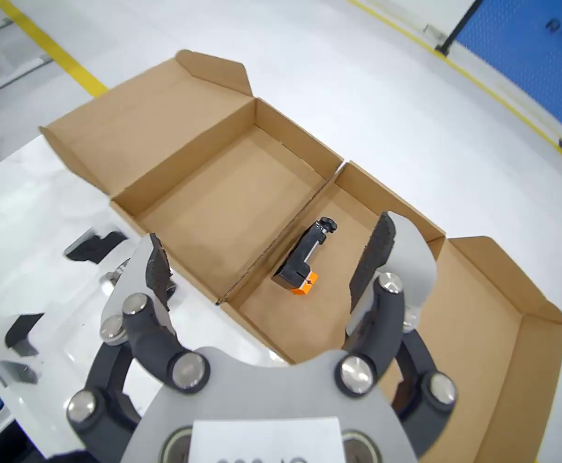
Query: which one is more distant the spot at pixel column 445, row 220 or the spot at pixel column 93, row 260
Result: spot at pixel column 445, row 220
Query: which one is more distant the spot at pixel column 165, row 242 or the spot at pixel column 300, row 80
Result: spot at pixel column 300, row 80
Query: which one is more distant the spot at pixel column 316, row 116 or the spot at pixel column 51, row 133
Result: spot at pixel column 316, row 116
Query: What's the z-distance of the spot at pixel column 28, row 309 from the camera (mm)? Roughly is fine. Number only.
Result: 296
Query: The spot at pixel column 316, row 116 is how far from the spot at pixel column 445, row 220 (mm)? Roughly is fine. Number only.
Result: 994
